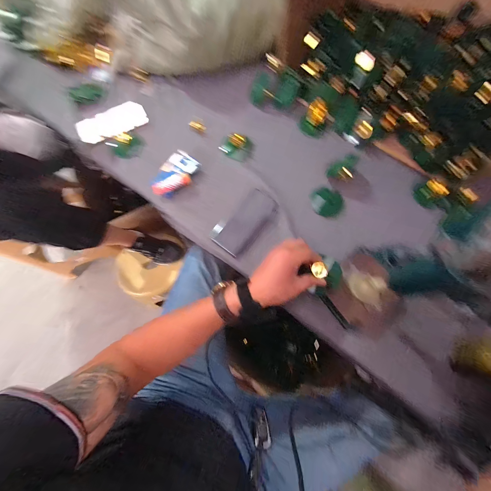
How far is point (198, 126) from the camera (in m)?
0.531
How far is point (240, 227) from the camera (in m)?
0.463
